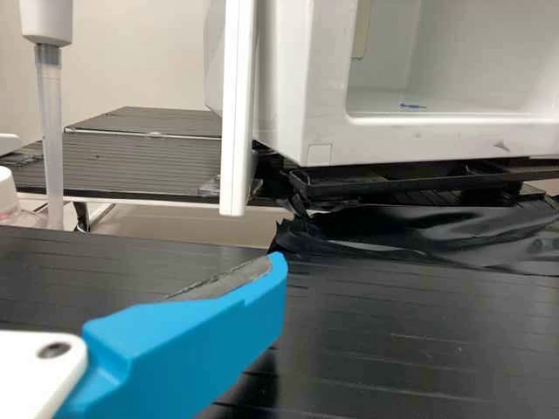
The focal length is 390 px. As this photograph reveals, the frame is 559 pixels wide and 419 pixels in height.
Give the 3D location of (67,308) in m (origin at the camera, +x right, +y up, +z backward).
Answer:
(-0.105, -0.049, -0.197)

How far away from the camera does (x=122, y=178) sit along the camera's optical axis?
0.392m

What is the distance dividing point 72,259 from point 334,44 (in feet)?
0.678

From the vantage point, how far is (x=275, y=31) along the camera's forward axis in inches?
10.89

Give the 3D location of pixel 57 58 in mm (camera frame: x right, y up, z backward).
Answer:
(-161, 109, -287)

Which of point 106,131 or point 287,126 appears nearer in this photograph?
point 287,126

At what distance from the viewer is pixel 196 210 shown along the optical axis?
34.7 cm

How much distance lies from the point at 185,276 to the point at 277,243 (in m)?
0.067

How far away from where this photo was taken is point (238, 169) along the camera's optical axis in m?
0.284

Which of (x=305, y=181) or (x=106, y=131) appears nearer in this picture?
(x=305, y=181)

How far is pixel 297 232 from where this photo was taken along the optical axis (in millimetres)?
279

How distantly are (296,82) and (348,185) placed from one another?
0.272 feet

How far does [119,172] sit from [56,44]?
152mm

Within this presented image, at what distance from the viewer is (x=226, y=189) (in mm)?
287

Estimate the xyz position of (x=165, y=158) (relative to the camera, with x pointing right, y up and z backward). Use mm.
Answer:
(-135, 60, -470)

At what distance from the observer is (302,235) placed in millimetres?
274

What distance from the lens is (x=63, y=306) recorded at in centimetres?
19.8

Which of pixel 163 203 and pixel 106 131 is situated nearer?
pixel 163 203

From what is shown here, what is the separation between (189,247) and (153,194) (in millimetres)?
113

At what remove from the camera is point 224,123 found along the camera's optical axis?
0.928 feet

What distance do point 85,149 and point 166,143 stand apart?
0.101 metres
